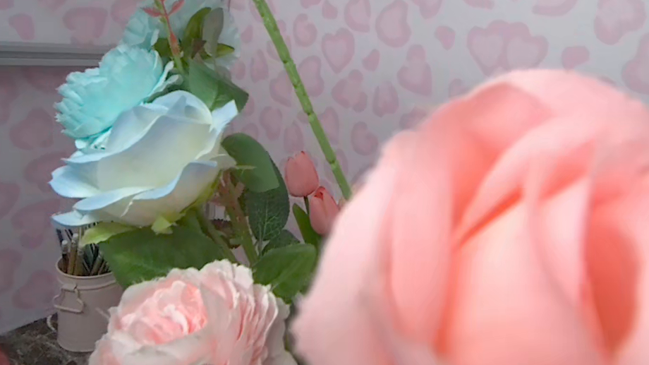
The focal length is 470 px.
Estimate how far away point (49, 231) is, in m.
0.81
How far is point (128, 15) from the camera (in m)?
0.84
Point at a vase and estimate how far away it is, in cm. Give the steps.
Pixel: (89, 294)
Endpoints: (80, 352), (90, 276)
Size in the image = √((90 - 80)² + (352 - 276)²) = 77 px
Real size ≈ 11.3 cm
Depth = focal length · real size / size in the image = 470 · 11.3 / 77 = 69.0 cm
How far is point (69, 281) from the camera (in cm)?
67.1
